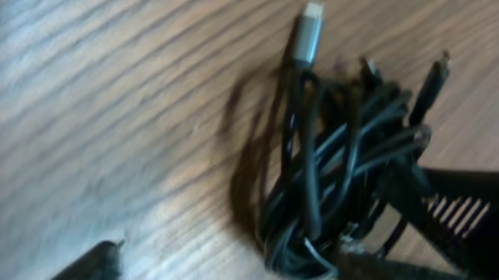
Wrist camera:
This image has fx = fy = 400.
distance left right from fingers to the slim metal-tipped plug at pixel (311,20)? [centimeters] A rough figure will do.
Right: 4 cm.
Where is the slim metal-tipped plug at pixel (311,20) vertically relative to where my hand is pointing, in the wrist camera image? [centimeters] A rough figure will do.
Up: 3 cm.
